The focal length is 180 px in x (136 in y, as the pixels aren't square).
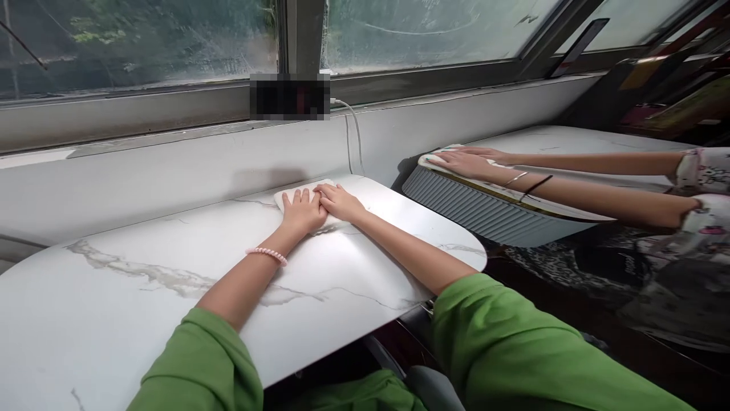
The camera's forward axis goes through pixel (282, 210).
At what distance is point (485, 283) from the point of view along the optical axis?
20.2 centimetres

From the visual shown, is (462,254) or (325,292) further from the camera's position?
(462,254)

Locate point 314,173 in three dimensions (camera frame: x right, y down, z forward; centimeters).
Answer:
(9.0, -13.6, 50.8)

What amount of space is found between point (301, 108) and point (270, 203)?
33.2 cm

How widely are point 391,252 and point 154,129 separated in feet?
1.790

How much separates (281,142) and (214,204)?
247 millimetres

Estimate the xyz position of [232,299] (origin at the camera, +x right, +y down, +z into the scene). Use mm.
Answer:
(-59, 141, 217)

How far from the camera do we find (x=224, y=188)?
43.9 centimetres

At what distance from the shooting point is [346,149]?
48.1 centimetres

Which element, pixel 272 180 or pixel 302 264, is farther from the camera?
pixel 272 180

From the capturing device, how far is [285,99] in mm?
460

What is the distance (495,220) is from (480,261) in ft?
0.959

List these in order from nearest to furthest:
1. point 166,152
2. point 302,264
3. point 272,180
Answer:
point 302,264 → point 166,152 → point 272,180

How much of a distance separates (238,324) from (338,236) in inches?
9.35

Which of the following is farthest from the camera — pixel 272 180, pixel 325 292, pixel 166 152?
pixel 272 180

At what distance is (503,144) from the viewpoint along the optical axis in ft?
2.108

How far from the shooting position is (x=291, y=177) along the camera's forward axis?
1.606 ft

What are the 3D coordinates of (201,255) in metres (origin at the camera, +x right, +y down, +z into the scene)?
(-0.142, 0.108, 0.322)

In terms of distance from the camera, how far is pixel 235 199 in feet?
1.530

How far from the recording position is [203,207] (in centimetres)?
44.4

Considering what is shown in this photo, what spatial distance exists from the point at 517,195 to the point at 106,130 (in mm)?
908

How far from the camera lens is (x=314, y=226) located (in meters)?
0.338
